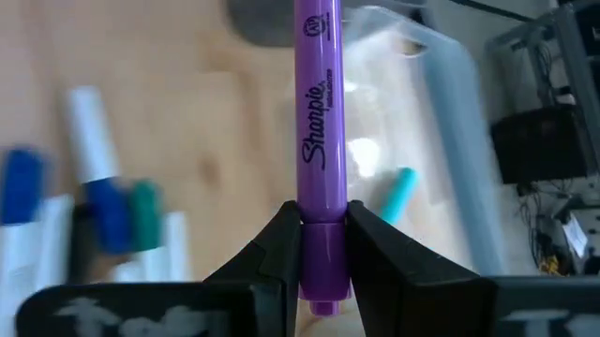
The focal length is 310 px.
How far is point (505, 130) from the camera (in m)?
2.071
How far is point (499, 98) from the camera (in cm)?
224.3
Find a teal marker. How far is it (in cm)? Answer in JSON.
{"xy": [405, 183], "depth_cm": 28.8}
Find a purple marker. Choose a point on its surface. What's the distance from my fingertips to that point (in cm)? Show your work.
Where the fingertips would meet: pixel (328, 220), depth ≈ 10.9 cm
Purple marker: pixel (320, 76), depth ≈ 10.3 cm
Forward = object depth - fingertip depth = 10.3 - 10.9 = -0.6 cm
Right of the fingertips ≈ -0.3 cm
Down from the fingertips ≈ -4.9 cm
Total distance = sqrt(forward^2 + right^2 + down^2) = sqrt((-0.6)^2 + (-0.3)^2 + (-4.9)^2) = 4.9 cm
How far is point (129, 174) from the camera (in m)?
0.174
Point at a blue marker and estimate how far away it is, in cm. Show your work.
Pixel: (90, 136)
Edges: (78, 87), (118, 254)
Size in pixels = sqrt((118 - 78)^2 + (254 - 87)^2) = 172 px
True size ≈ 9.1 cm
Depth = focal length * true size / size in pixels = 310 * 9.1 / 172 = 16.4 cm
